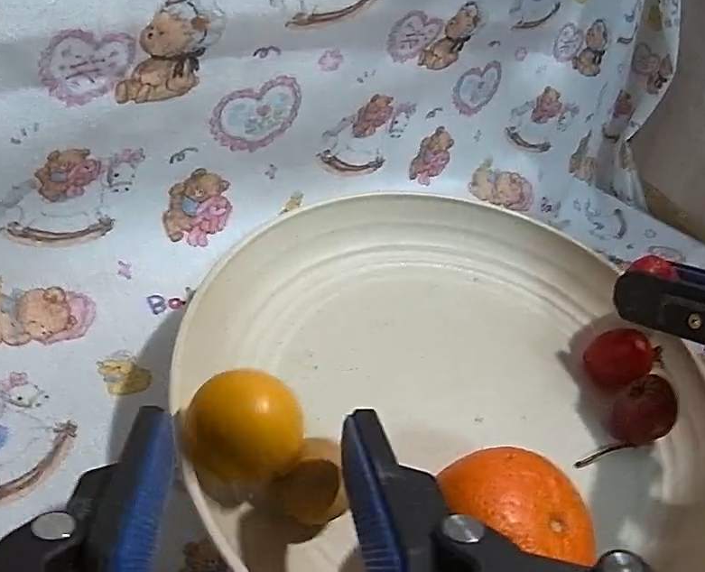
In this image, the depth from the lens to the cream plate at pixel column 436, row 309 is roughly 8 inches.
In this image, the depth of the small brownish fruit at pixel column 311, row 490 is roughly 5 inches.
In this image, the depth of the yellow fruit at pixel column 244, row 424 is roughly 4 inches.
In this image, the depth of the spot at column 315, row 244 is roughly 8 inches.
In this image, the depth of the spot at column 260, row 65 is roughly 7 inches.
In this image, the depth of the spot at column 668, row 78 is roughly 13 inches.
